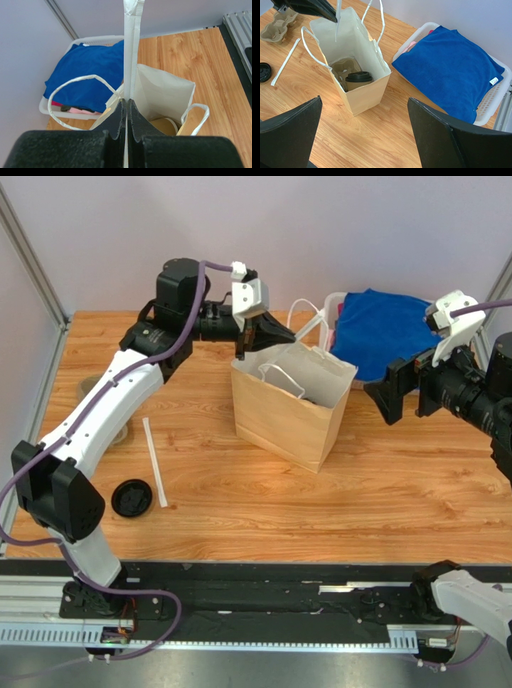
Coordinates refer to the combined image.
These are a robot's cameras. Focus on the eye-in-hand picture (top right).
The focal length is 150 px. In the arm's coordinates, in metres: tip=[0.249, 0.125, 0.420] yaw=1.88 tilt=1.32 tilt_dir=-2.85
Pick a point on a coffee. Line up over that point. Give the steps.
Coffee: pixel (358, 78)
Going straight down, the gripper lands at: (361, 138)
Offset right in the picture ~ -0.010 m
Offset up in the picture ~ 0.167 m
Picture right, in the arm's axes = (cos(yaw), sin(yaw)) = (cos(1.88), sin(1.88)) = (-0.304, 0.953)
Picture up, in the arm's axes = (-sin(yaw), cos(yaw)) = (-0.953, -0.304)
Move = offset right * picture right + offset up * picture up = -0.010 * (-0.304, 0.953) + 0.167 * (-0.953, -0.304) = (-0.156, -0.060) m
New position = tip + move = (0.249, 0.125) + (-0.156, -0.060) = (0.093, 0.065) m
Length of the move = sqrt((-0.156)**2 + (-0.060)**2) = 0.167 m
Lined up already (within 0.02 m)? 0.167 >= 0.02, so no
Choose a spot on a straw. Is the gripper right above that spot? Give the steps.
Straw: pixel (338, 21)
Going straight down, the gripper lands at: (361, 138)
Offset right in the picture ~ -0.046 m
Offset up in the picture ~ 0.170 m
Picture right, in the arm's axes = (cos(yaw), sin(yaw)) = (cos(1.88), sin(1.88)) = (-0.304, 0.953)
Picture up, in the arm's axes = (-sin(yaw), cos(yaw)) = (-0.953, -0.304)
Move = offset right * picture right + offset up * picture up = -0.046 * (-0.304, 0.953) + 0.170 * (-0.953, -0.304) = (-0.148, -0.096) m
New position = tip + move = (0.249, 0.125) + (-0.148, -0.096) = (0.101, 0.029) m
Length of the move = sqrt((-0.148)**2 + (-0.096)**2) = 0.176 m
Lined up (within 0.02 m)? 0.176 >= 0.02, so no
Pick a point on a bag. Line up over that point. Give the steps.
Bag: pixel (365, 96)
Going straight down, the gripper lands at: (361, 138)
Offset right in the picture ~ 0.007 m
Offset up in the picture ~ 0.084 m
Picture right, in the arm's axes = (cos(yaw), sin(yaw)) = (cos(1.88), sin(1.88)) = (-0.304, 0.953)
Picture up, in the arm's axes = (-sin(yaw), cos(yaw)) = (-0.953, -0.304)
Move = offset right * picture right + offset up * picture up = 0.007 * (-0.304, 0.953) + 0.084 * (-0.953, -0.304) = (-0.082, -0.019) m
New position = tip + move = (0.249, 0.125) + (-0.082, -0.019) = (0.167, 0.106) m
Length of the move = sqrt((-0.082)**2 + (-0.019)**2) = 0.084 m
Lined up already (within 0.02 m)? 0.084 >= 0.02, so no
